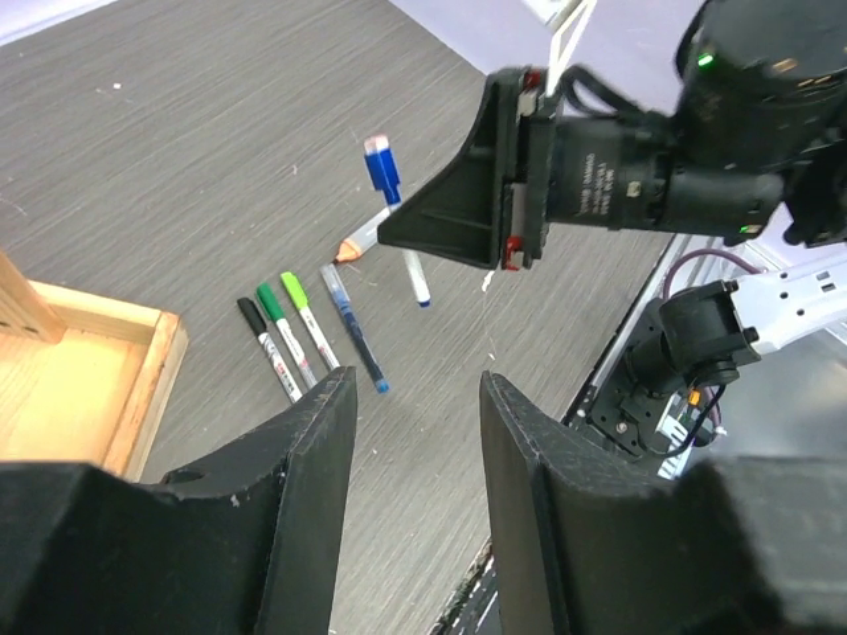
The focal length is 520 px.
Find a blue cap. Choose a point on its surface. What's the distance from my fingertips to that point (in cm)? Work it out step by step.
Where the fingertips would meet: pixel (415, 378), depth ≈ 14.9 cm
Blue cap: pixel (380, 164), depth ≈ 30.3 cm
Forward = object depth - fingertip depth = 30.3 - 14.9 = 15.4 cm
Right of the fingertips ≈ -2.3 cm
Down from the fingertips ≈ -10.7 cm
Distance = √(forward² + right² + down²) = √(15.4² + (-2.3)² + (-10.7)²) = 18.9 cm
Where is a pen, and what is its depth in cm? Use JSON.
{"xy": [248, 307], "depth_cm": 48.4}
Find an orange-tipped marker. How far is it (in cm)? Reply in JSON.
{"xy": [360, 241], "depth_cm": 54.4}
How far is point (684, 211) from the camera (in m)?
0.249
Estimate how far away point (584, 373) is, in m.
0.566
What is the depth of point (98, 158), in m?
0.517
